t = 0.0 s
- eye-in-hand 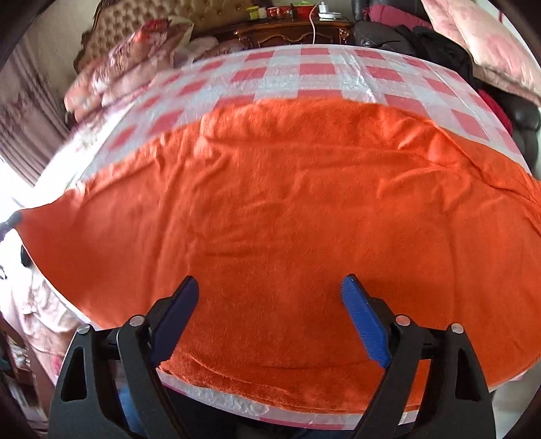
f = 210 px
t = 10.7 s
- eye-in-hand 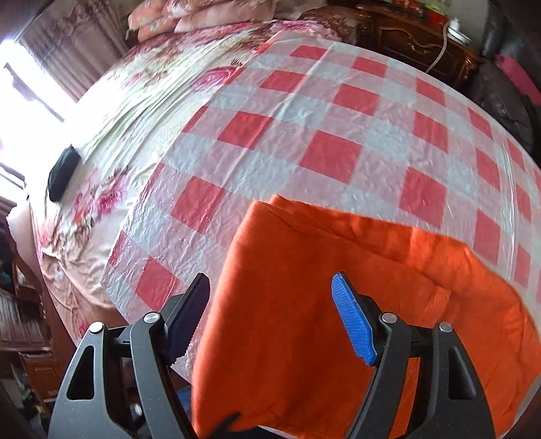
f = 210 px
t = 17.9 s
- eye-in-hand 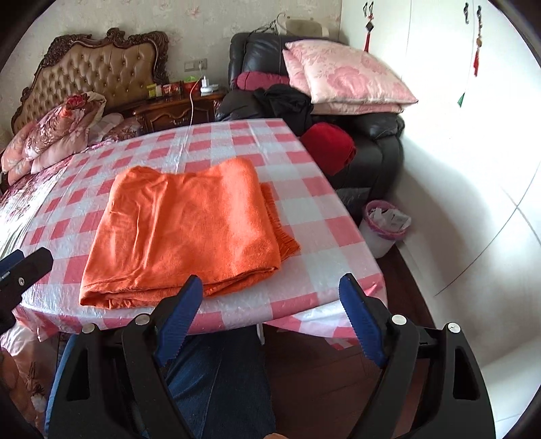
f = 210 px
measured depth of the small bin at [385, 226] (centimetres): 84
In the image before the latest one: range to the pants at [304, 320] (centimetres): 16
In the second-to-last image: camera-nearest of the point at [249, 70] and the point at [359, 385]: point at [359, 385]
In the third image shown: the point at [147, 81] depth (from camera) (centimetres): 106
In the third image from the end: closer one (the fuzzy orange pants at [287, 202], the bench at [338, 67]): fuzzy orange pants
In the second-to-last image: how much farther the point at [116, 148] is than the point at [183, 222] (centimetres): 27
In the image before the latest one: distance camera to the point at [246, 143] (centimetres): 24
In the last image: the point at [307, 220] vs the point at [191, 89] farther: point at [191, 89]
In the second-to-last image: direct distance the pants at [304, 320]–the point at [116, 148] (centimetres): 70
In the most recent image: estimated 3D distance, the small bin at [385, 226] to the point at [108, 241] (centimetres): 96
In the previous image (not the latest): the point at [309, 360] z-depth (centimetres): 15
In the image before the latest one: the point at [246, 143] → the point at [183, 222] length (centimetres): 12
